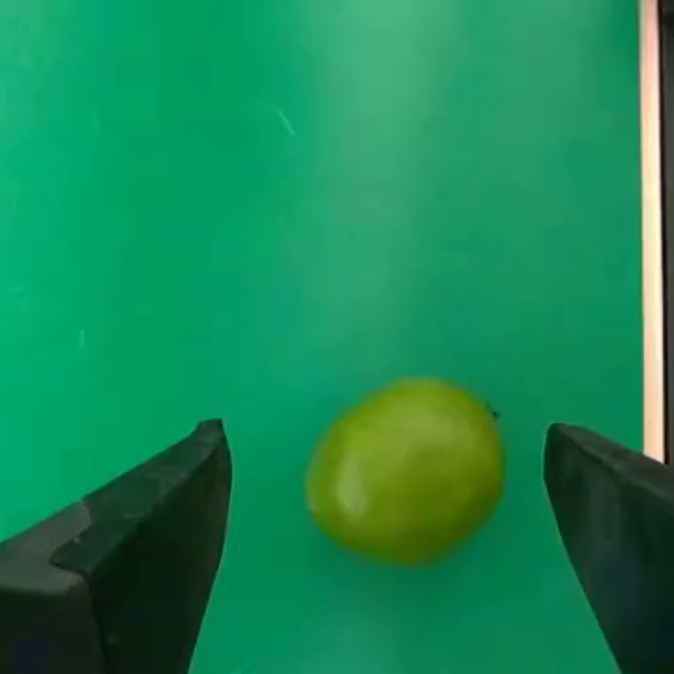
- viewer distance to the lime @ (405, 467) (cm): 13.6
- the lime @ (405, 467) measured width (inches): 1.9
